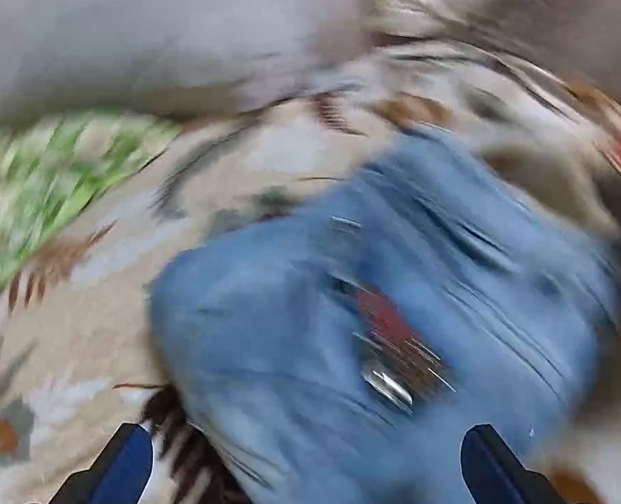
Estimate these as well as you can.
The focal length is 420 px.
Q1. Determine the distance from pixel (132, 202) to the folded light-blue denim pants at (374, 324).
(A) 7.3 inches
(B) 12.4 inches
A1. (B) 12.4 inches

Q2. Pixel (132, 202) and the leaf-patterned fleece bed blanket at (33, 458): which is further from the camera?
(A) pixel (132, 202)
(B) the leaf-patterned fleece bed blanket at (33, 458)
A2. (A) pixel (132, 202)

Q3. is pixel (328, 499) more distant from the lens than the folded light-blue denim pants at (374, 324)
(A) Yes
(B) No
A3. (B) No

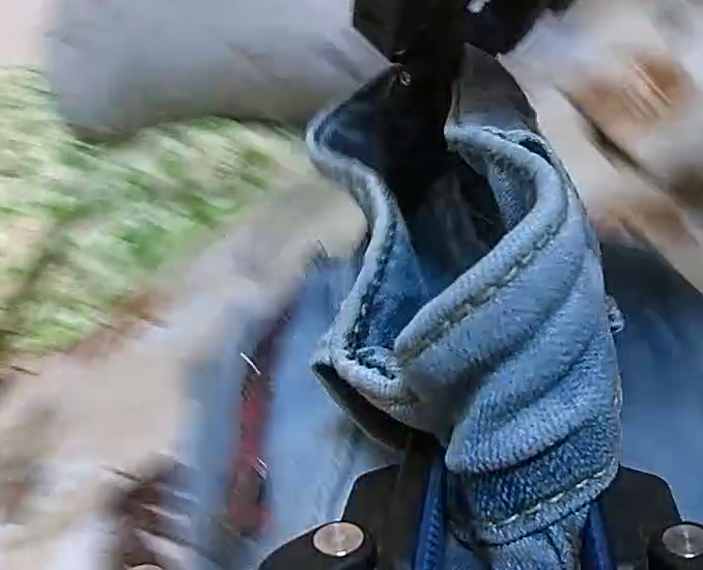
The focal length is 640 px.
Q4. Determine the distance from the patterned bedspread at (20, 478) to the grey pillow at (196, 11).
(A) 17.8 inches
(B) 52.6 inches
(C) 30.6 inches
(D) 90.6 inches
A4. (A) 17.8 inches

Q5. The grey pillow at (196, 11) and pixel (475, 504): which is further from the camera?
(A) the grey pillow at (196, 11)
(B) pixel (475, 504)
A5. (A) the grey pillow at (196, 11)

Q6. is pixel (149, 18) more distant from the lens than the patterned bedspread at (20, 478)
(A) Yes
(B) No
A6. (A) Yes

